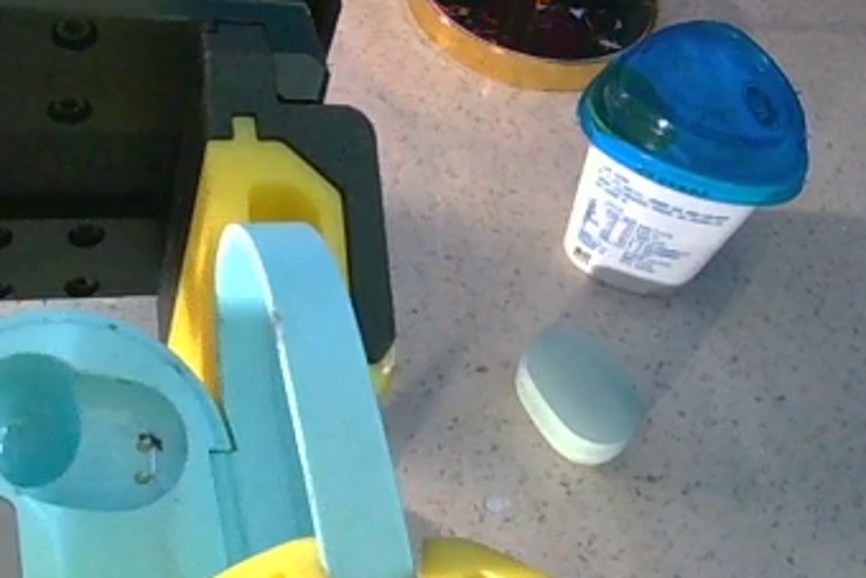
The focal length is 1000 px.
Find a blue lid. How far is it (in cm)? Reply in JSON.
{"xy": [691, 108], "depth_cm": 42.5}
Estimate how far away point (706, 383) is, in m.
0.460
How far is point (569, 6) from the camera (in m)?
0.601
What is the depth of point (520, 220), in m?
0.510
